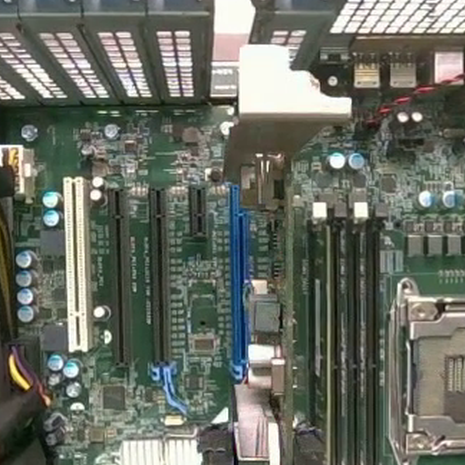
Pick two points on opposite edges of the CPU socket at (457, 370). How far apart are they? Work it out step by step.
Physical size ≈ 8.4 cm
Edge pixels: (456, 296), (460, 454)
Apparent size = sqrt((460 - 456)^2 + (454 - 296)^2) = 158 px
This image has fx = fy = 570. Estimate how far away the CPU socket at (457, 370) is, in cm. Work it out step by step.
Depth = focal length * physical size / apparent size = 570 * 8.4 / 158 = 30.3 cm
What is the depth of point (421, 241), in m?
0.293
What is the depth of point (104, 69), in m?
0.233
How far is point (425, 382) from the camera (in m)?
0.296
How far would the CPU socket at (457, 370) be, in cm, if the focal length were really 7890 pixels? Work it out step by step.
Depth = focal length * physical size / apparent size = 7890 * 8.4 / 158 = 419.5 cm
